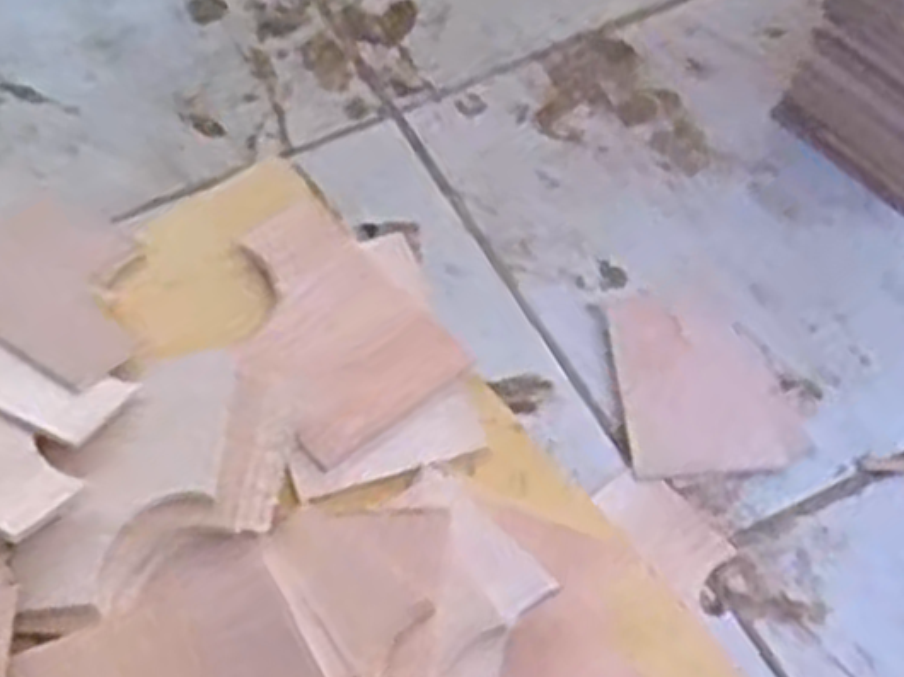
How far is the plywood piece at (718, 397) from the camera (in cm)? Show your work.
Edges: (622, 420), (805, 420)
Physical size ~ 8.8 cm
Size in the image = 805 - 622 = 183 px
Focal length ~ 1320 px
Depth = focal length * physical size / size in the image = 1320 * 8.8 / 183 = 63.5 cm
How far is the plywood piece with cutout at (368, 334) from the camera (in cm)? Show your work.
Edges: (258, 225), (398, 422)
Physical size ~ 9.0 cm
Size in the image = sqrt((398 - 258)**2 + (422 - 225)**2) = 242 px
Depth = focal length * physical size / size in the image = 1320 * 9.0 / 242 = 49.1 cm
